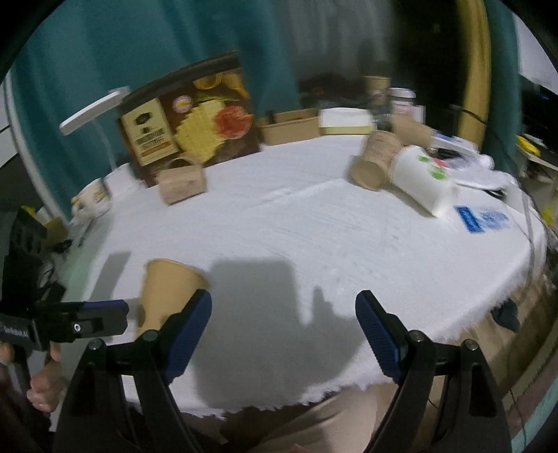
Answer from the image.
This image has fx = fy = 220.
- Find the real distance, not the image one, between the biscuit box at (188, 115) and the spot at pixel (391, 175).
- Looks like 43.0cm.
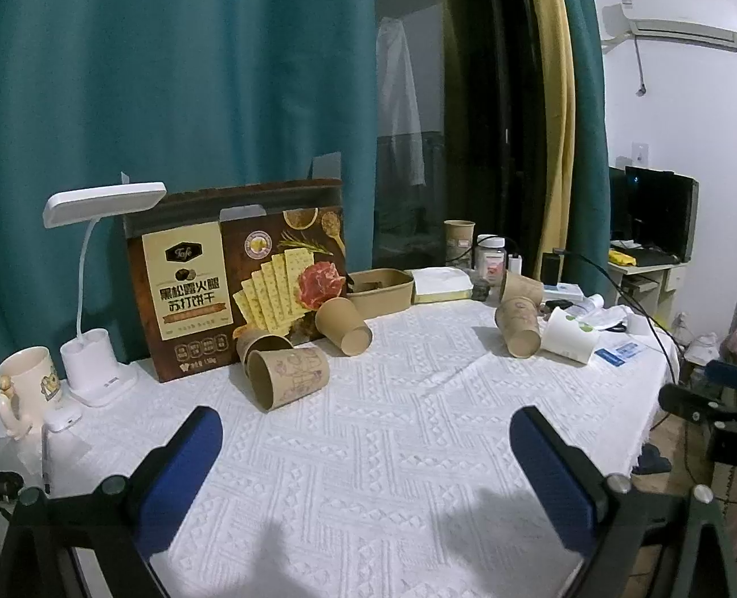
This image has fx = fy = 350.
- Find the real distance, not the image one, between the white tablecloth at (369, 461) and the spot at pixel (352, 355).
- Looks like 22.0cm.
